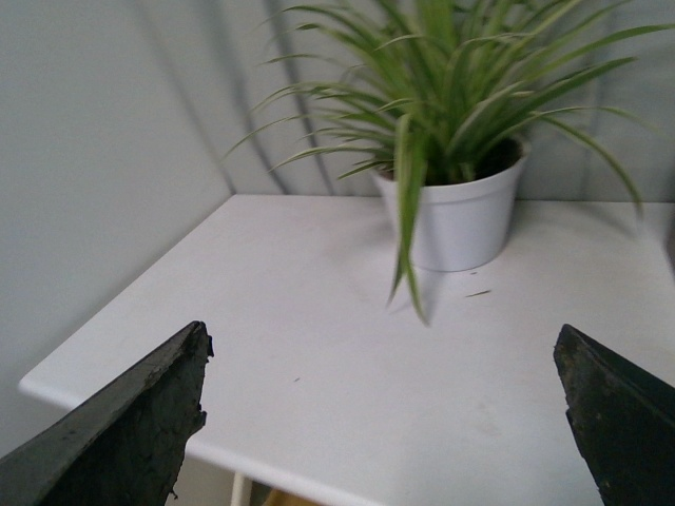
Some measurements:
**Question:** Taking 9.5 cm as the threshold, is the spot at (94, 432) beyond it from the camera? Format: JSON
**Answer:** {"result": false}

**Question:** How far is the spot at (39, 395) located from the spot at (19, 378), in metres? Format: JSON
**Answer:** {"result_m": 0.051}

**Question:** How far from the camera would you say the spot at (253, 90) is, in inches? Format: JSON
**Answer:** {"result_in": 26.6}

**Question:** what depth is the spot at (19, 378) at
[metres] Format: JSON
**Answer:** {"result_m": 0.559}

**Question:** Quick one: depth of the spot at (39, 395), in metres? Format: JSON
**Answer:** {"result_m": 0.536}

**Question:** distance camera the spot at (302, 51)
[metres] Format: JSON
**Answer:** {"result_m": 0.597}

